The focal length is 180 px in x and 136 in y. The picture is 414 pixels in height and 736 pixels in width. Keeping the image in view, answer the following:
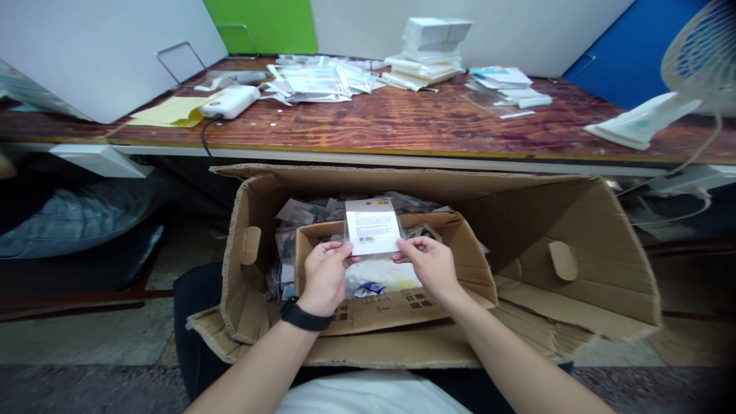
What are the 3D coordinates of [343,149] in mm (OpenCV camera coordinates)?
(-31, -143, 341)

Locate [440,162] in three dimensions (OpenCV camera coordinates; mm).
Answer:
(162, -117, 358)

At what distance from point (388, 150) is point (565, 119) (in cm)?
44.9

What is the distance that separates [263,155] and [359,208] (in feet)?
0.736

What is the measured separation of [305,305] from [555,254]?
45.6 centimetres

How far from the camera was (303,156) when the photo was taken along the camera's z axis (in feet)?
1.146

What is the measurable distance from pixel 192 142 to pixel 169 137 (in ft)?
0.142

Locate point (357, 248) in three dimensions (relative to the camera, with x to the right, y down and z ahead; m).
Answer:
(-0.003, 0.093, 0.301)

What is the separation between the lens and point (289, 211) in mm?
533

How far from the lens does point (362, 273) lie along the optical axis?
16.96 inches

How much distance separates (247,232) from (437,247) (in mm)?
330

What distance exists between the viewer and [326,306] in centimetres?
22.0

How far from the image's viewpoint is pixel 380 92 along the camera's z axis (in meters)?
0.484

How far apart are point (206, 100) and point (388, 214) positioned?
46.3 cm

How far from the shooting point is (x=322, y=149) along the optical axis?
1.108 ft

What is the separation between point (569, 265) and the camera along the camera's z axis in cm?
33.6

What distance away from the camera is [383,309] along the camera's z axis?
31.9 centimetres

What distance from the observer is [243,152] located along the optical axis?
0.338 m
